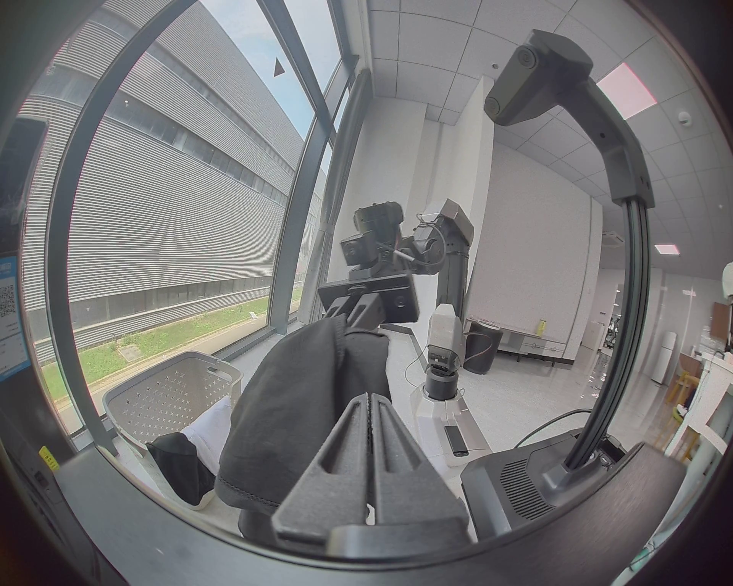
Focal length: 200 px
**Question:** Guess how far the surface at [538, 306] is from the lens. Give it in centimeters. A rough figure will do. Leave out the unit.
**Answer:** 220

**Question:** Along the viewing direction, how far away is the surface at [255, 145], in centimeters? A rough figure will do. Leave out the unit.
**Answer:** 88

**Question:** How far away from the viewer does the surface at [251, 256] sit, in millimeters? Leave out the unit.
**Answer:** 1207

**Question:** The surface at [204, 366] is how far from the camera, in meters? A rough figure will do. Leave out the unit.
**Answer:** 0.54

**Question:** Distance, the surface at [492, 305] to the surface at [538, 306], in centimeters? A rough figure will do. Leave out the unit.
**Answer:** 79

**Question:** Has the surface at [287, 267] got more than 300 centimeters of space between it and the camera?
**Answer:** No.

